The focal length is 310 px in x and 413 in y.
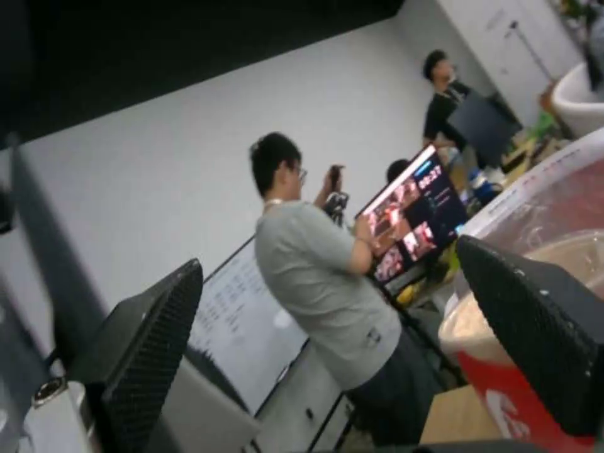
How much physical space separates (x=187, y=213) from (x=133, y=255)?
0.593 meters

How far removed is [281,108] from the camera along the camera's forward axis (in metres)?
4.156

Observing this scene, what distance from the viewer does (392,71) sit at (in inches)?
218.64

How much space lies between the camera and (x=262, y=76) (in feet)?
13.774

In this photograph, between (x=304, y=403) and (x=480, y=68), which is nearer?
(x=304, y=403)

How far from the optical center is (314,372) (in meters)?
3.193

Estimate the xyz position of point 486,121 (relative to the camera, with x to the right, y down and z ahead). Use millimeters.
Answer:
(1275, -551, 2081)

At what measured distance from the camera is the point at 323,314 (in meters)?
1.141

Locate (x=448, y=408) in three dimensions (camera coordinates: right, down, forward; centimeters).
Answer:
(39.6, 36.2, 81.5)

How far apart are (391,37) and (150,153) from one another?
15.799 ft

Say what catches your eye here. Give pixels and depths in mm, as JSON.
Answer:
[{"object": "beige bowl", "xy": [472, 320], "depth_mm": 400}]

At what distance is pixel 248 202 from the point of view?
3.502m

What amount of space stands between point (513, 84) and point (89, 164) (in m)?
5.797

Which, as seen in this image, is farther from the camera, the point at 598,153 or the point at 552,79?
the point at 552,79

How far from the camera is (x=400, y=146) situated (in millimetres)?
4986

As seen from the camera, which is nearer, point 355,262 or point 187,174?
point 355,262

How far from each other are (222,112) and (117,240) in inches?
64.92

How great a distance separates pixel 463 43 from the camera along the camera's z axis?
16.868ft
